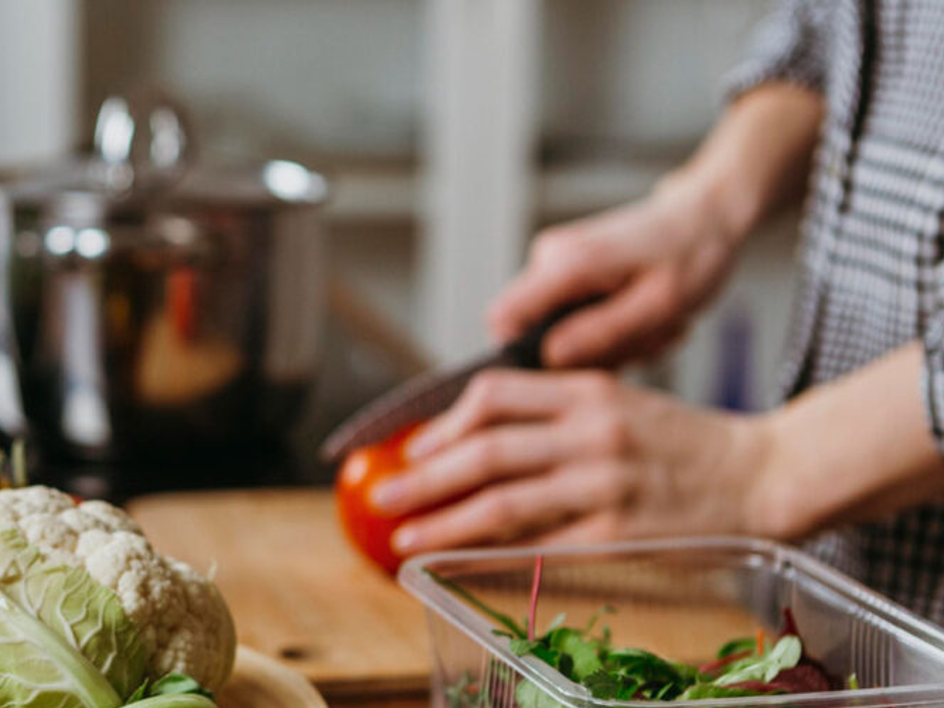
Work out how far the stainless steel pot at (156, 295) is from the knife on cutting board at (436, 390). Roughly is fine.
I get 0.2 m.

Work out how far the pot lid at (153, 167) is from the spot at (835, 422). Roughly is fine.
I get 0.5 m.

Work out how far the spot at (77, 574) is from the spot at (800, 503). Roughly is fine.
I get 0.5 m.

distance from camera to the pot lid at (153, 167)? Roughly is fine.
It's roughly 1.5 m from the lens.

What's the range from the camera to the stainless steel pot at (156, 295)? Roughly is fine.
1.5 m.

